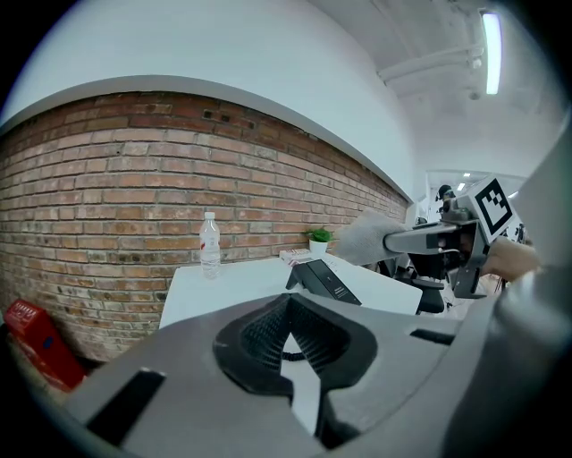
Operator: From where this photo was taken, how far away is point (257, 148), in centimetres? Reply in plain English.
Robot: Looking through the camera, point (257, 148) is about 55.5 centimetres away.
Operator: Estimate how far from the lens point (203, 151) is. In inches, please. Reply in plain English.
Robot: The z-distance from the camera to point (203, 151) is 17.3 inches.
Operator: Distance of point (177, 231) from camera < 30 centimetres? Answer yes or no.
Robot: no
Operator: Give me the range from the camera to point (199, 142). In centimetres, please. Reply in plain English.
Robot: Seen from the camera, point (199, 142) lies at a depth of 42.4 centimetres.
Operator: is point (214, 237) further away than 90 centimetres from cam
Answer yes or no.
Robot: no
